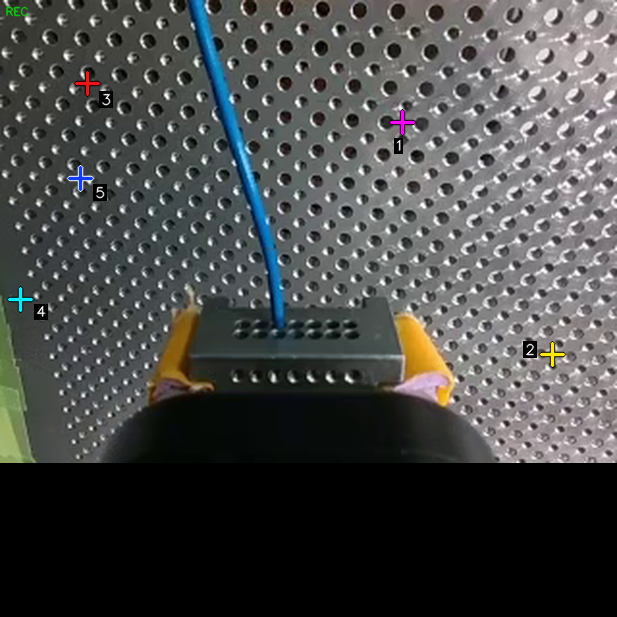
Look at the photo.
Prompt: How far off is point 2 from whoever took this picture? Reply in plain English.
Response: Point 2 sits 411 millimetres from the camera.

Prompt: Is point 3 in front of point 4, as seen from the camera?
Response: Yes.

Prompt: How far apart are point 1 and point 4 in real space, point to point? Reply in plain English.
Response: The distance from point 1 to point 4 is 317 millimetres.

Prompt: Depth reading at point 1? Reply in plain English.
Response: The z-distance from the camera to point 1 is 344 millimetres.

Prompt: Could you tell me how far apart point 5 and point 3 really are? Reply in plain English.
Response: The distance from point 5 to point 3 is 66 millimetres.

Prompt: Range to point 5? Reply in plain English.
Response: The photo places point 5 at a depth of 385 millimetres.

